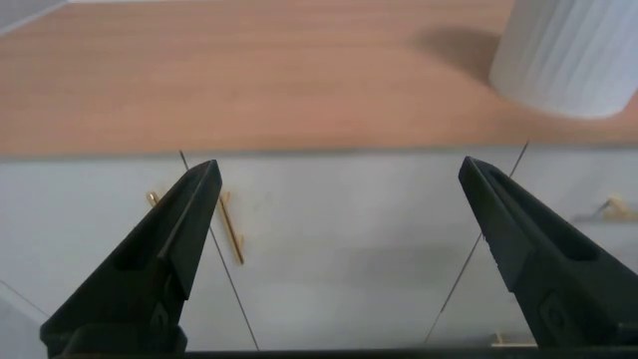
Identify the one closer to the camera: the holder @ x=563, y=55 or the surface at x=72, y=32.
The holder @ x=563, y=55.
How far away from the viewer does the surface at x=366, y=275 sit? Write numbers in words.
Fifty-nine centimetres.
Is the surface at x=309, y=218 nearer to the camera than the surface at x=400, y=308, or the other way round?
The surface at x=309, y=218.
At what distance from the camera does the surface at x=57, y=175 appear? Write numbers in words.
Thirty-nine centimetres.
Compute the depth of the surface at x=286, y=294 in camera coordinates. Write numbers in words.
Sixty-five centimetres.
